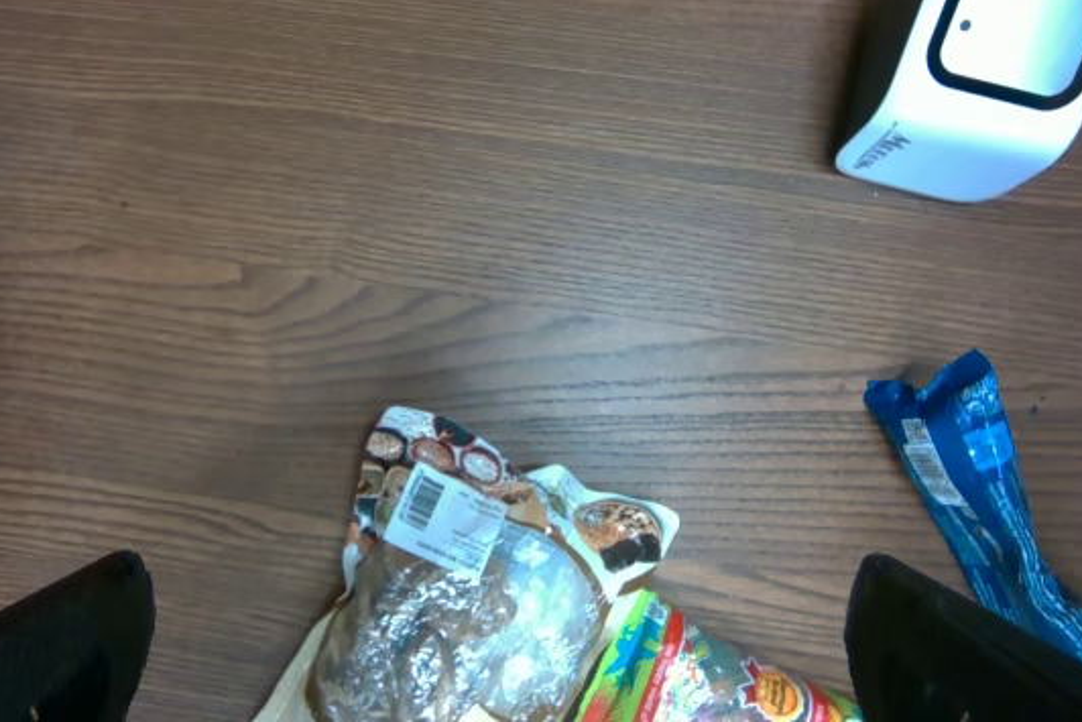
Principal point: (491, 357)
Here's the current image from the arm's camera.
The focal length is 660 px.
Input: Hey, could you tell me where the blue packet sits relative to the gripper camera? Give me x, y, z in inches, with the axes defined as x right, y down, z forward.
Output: (8.4, 1.3, 12.2)
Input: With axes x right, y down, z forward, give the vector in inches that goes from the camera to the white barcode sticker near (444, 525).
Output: (-0.9, 3.0, 12.0)
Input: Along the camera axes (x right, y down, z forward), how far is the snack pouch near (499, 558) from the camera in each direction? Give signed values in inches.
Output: (0.1, 3.6, 11.9)
